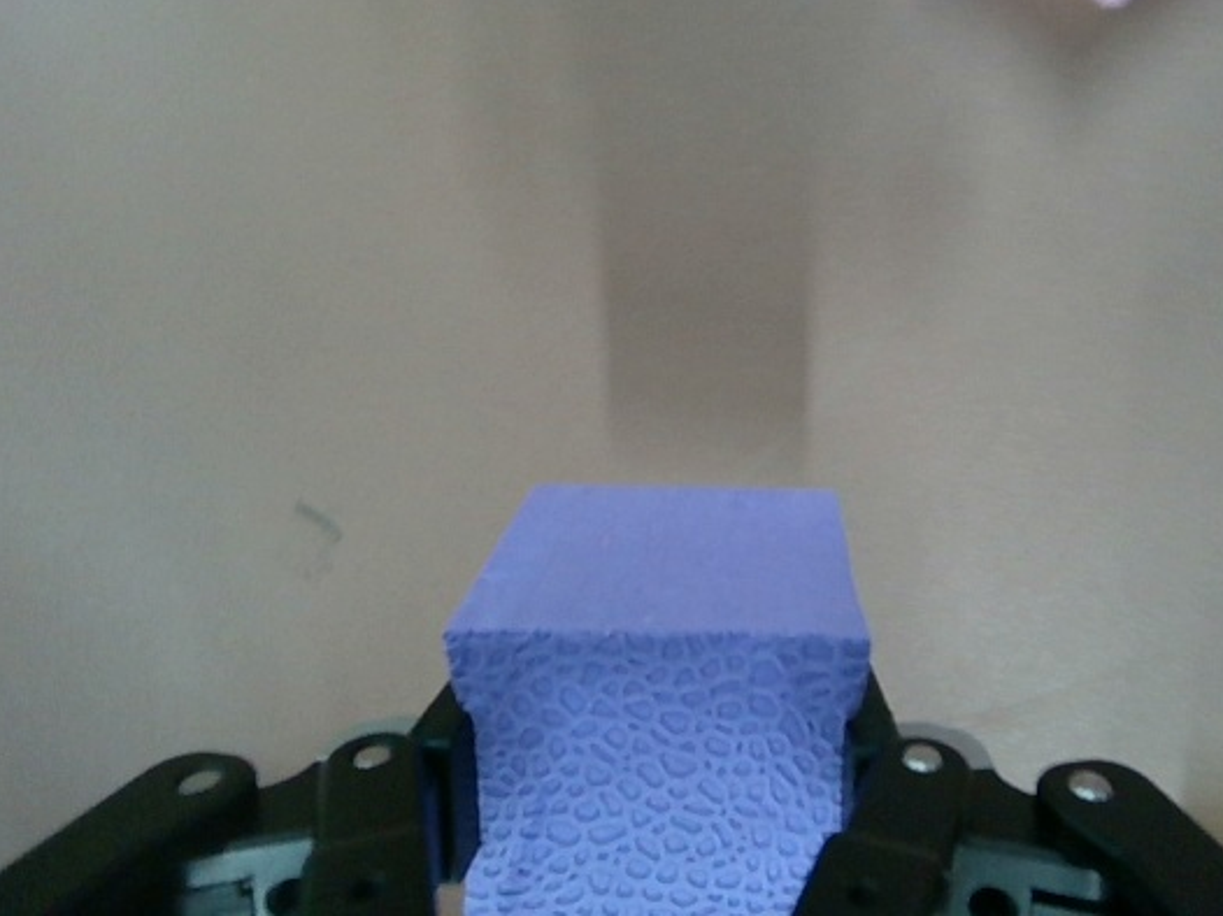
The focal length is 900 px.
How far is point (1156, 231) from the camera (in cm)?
24.6
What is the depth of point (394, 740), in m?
0.12
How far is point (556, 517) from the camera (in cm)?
16.1
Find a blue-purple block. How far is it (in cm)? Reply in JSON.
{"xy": [661, 647], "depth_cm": 12.5}
